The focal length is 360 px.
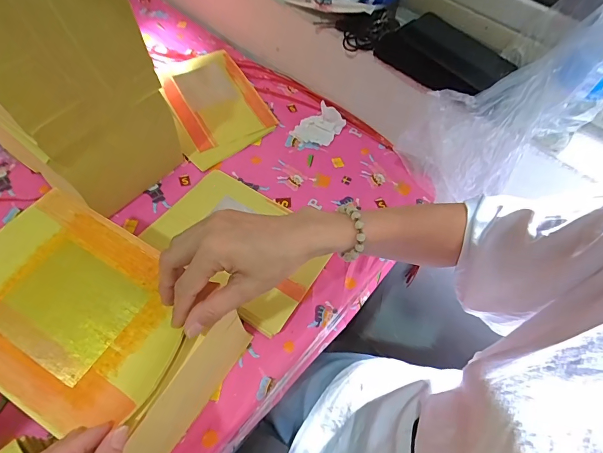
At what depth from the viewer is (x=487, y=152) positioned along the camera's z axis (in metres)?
0.510

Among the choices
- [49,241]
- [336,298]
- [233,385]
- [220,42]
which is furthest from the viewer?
[220,42]

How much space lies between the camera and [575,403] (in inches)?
8.02

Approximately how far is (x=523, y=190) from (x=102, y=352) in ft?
1.833

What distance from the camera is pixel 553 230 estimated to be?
0.298 meters

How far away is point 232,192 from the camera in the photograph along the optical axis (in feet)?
1.770

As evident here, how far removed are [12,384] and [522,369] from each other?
0.380 metres

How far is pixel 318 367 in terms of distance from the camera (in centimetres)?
59.9

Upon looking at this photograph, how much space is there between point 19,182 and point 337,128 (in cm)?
50.5

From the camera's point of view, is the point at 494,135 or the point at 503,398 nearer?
the point at 503,398

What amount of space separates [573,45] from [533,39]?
88mm

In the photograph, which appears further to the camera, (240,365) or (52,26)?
(240,365)

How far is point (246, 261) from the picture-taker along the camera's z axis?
0.950 feet

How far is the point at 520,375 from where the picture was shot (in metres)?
0.241

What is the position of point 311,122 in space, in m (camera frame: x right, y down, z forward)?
(0.017, -0.182, 0.639)

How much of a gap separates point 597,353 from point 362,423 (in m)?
0.354

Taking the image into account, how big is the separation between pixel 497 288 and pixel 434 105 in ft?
0.858

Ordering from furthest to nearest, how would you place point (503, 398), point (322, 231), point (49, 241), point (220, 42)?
1. point (220, 42)
2. point (49, 241)
3. point (322, 231)
4. point (503, 398)

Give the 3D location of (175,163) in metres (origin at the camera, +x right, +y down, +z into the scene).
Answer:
(-0.201, -0.100, 0.580)

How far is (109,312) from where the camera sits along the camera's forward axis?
0.324 metres

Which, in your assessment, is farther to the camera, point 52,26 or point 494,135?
point 494,135

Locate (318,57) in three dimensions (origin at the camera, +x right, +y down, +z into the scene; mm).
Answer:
(31, -298, 643)

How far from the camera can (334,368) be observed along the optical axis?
23.39 inches
